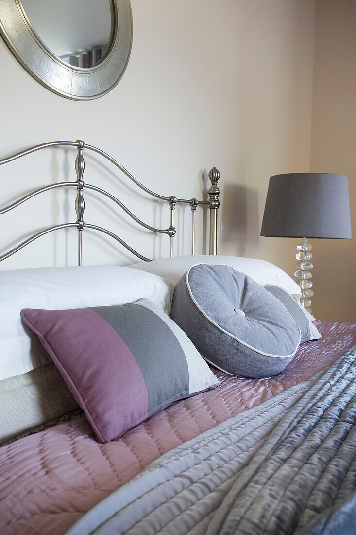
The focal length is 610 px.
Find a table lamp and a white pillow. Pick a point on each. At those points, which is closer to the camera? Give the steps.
Table lamp: at (307, 215), depth ~ 251.9 cm
White pillow: at (235, 262), depth ~ 211.5 cm
Compare the depths: 211.5 < 251.9
Closer to the camera: white pillow
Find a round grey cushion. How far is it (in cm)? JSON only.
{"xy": [235, 321], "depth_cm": 161.7}
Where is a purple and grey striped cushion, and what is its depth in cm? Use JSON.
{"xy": [120, 362], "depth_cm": 134.2}
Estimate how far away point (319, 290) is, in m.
3.409
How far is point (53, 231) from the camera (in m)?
1.884
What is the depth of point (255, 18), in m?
2.883
